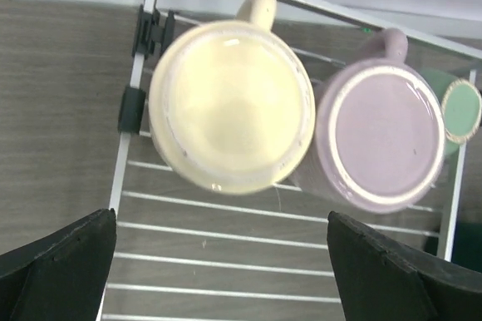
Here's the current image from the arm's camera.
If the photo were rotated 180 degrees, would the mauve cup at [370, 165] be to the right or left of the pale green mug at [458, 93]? Right
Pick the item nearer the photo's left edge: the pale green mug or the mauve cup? The mauve cup
